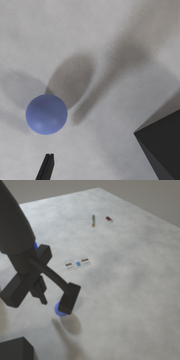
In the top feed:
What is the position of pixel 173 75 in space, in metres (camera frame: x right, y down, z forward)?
(0.089, -0.015, 0.136)

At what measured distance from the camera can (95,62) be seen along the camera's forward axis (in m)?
0.127

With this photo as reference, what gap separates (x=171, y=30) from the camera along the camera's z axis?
0.130m

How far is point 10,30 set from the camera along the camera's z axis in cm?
11.6

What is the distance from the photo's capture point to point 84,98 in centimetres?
13.1

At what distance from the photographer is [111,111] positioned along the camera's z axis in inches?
5.35

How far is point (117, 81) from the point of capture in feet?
0.433

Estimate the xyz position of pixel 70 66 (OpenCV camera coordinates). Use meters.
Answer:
(-0.022, -0.025, 0.125)

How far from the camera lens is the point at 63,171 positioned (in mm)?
142

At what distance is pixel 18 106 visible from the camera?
0.126 m

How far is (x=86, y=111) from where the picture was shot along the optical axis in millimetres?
133

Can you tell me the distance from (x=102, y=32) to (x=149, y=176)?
18.9cm

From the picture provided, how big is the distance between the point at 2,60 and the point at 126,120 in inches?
6.09

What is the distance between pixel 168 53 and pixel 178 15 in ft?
0.115

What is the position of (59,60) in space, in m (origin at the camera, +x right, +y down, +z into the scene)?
(-0.033, -0.031, 0.124)
